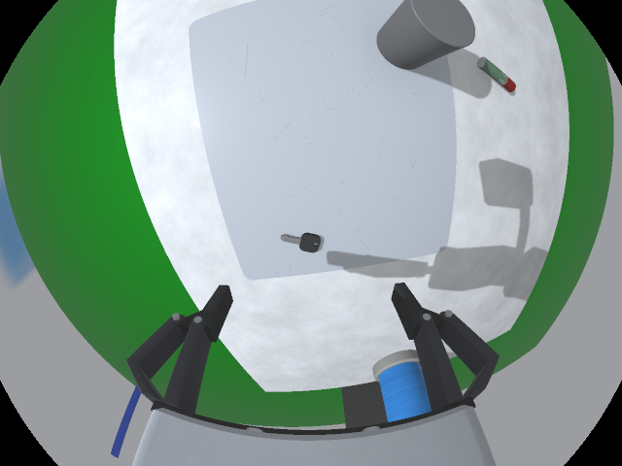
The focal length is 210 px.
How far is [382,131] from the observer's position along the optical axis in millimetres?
154

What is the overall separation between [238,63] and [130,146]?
5.28 inches

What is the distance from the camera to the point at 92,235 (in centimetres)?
100.8

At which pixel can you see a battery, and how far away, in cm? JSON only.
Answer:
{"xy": [494, 76], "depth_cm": 11.1}

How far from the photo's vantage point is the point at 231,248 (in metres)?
0.201

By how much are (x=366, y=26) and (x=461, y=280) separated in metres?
0.300

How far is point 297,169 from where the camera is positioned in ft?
0.550

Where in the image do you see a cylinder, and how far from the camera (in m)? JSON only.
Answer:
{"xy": [423, 36], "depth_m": 0.072}

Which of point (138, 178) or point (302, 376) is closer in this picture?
point (138, 178)

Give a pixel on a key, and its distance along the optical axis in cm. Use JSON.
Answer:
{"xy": [304, 242], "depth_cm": 19.4}

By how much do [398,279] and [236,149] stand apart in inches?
8.26

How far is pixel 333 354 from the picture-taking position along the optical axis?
0.289 meters

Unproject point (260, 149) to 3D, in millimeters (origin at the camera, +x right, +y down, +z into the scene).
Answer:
(-40, -67, 160)

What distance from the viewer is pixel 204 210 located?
0.183 m

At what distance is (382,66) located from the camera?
12.8cm

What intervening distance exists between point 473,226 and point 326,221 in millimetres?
172

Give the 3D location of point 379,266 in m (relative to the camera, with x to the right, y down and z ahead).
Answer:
(0.072, 0.035, 0.214)

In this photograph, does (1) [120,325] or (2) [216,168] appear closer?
(2) [216,168]

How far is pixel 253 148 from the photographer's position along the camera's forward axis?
0.159 m

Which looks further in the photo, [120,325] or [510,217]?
[120,325]
